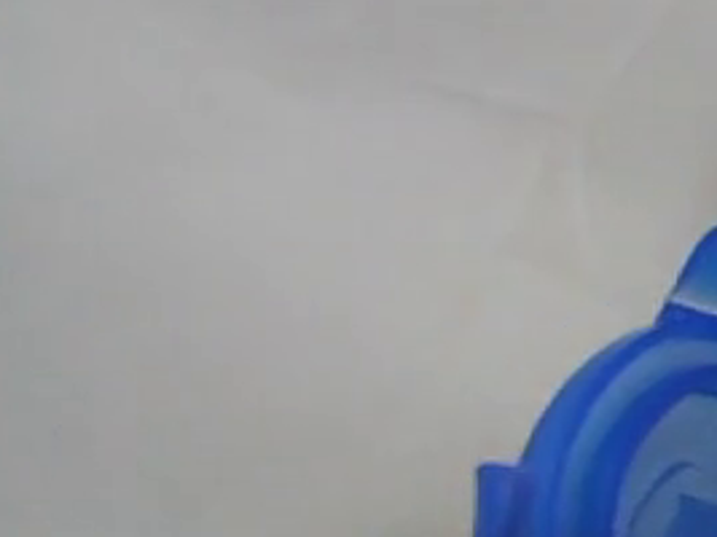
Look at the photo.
Query: Depth reading at the spot at (503, 422)?
[A] 35.1 in
[B] 7.4 in
[C] 76.6 in
[D] 16.1 in
Result: D
Query: Find the distance between the spot at (312, 433) and the spot at (251, 366).
[A] 1.1 in
[B] 0.6 in
Result: A
Query: If I'm looking through this camera, how far away is the spot at (656, 245)?
[A] 24.7 in
[B] 11.2 in
[C] 36.7 in
[D] 16.6 in
Result: D
Query: What is the distance between the camera and the spot at (95, 261)?
[A] 10.1 in
[B] 15.0 in
[C] 6.9 in
Result: B
